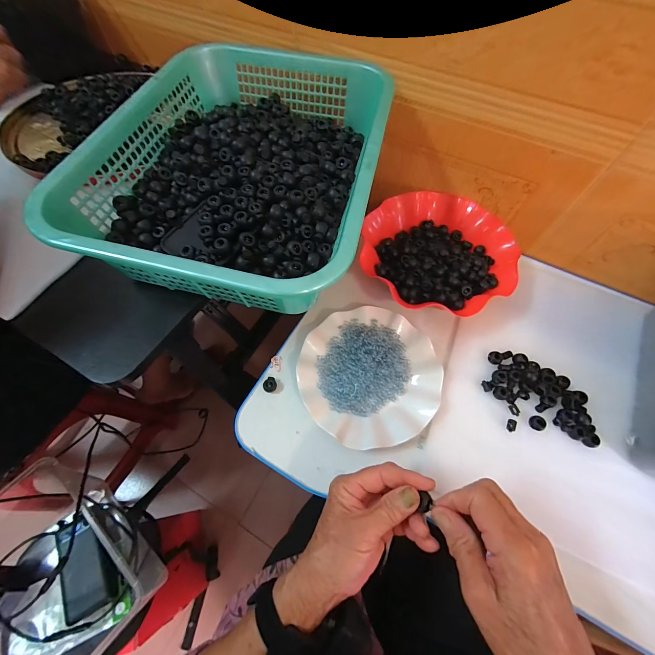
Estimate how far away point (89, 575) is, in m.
0.502
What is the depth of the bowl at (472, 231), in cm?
45.6
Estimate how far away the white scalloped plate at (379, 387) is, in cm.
39.1
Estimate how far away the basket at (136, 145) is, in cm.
36.3
